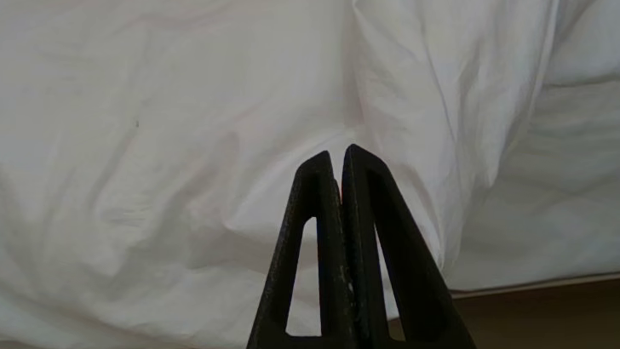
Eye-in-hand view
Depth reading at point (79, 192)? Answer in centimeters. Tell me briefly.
I'd say 38.8 cm.
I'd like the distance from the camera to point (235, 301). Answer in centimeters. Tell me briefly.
About 38.7 cm.
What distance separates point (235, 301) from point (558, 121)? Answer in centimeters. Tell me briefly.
Straight line: 31.0 cm.
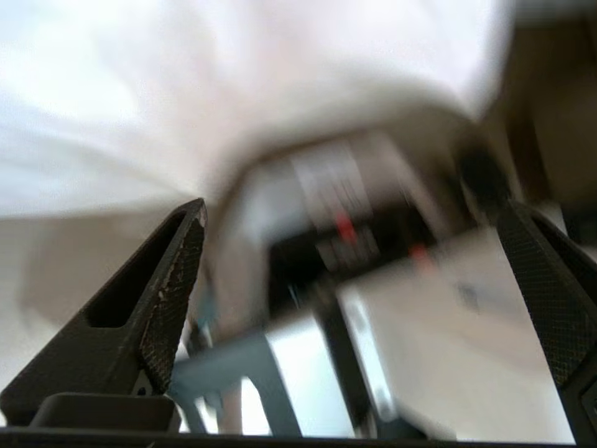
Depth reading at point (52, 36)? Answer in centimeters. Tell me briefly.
I'd say 30.1 cm.
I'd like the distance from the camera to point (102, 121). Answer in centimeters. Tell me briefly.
About 34.2 cm.
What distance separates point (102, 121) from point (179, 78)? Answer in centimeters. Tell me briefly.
Straight line: 7.3 cm.
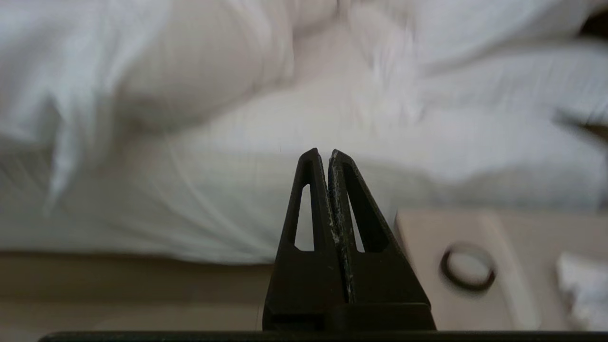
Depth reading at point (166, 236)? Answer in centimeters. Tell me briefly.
I'd say 54.9 cm.
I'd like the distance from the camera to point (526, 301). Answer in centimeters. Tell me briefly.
About 33.1 cm.
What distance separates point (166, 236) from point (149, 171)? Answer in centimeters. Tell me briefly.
Straight line: 13.3 cm.
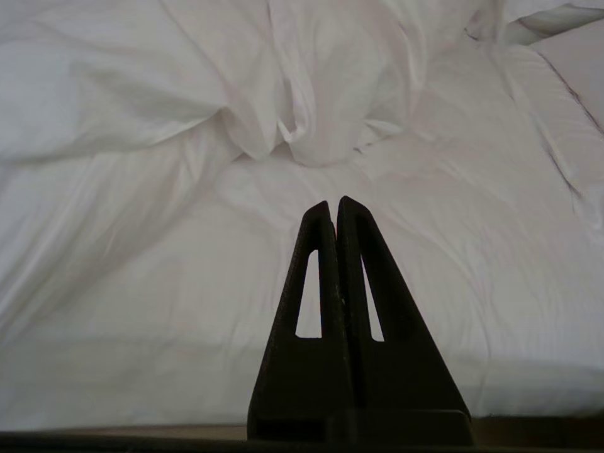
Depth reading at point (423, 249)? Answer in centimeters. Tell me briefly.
I'd say 57.2 cm.
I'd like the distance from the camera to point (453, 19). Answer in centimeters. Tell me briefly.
About 95.8 cm.
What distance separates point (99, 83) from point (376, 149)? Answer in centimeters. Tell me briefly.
Straight line: 45.7 cm.
